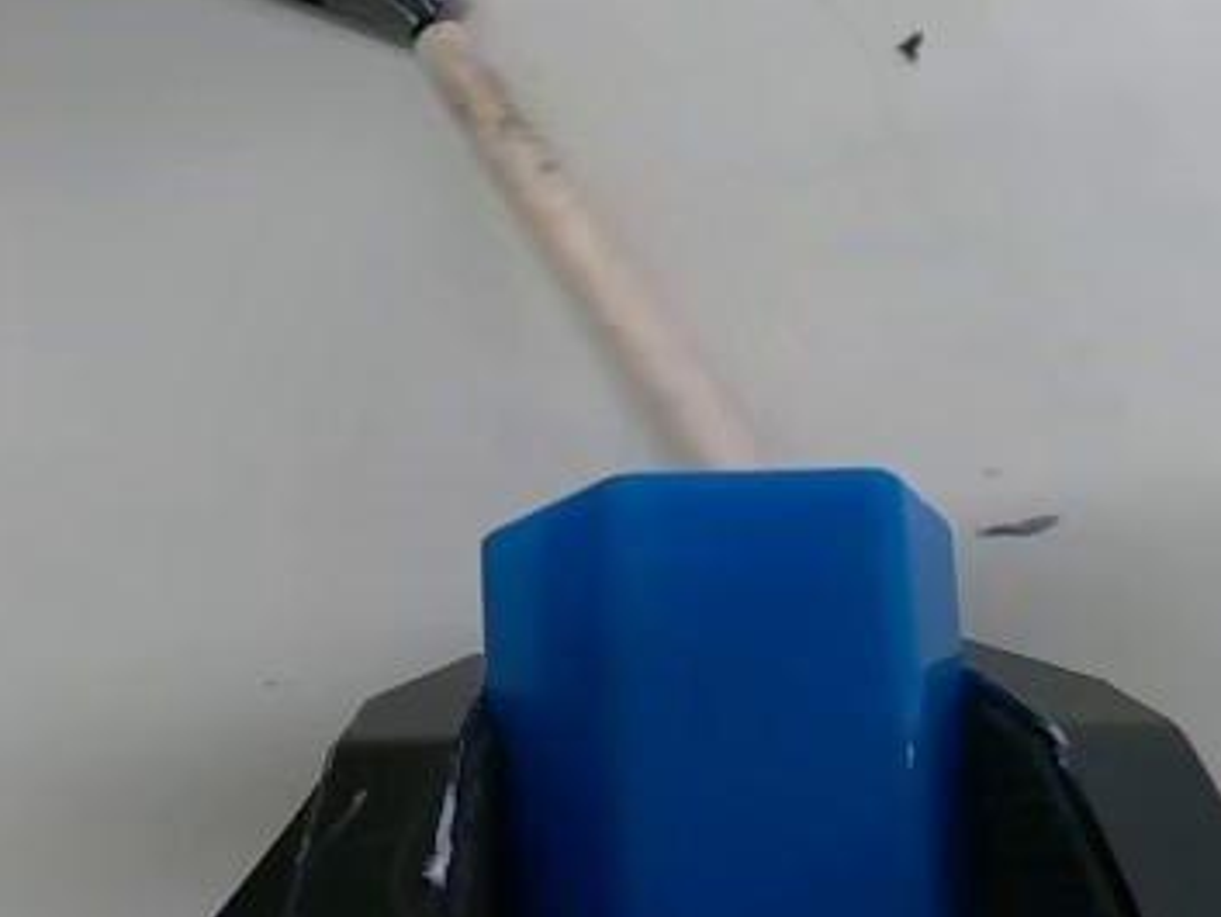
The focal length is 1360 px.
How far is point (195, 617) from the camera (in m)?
0.114
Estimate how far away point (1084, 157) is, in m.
0.118
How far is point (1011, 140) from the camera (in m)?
0.118
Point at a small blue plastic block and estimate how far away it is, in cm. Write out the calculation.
Pixel: (721, 652)
Edges: (501, 742), (954, 728)
Size in the image = sqrt((954 - 501)^2 + (742 - 728)^2) = 453 px
Real size: about 2.8 cm
Distance = focal length * real size / size in the image = 1360 * 2.8 / 453 = 8.4 cm
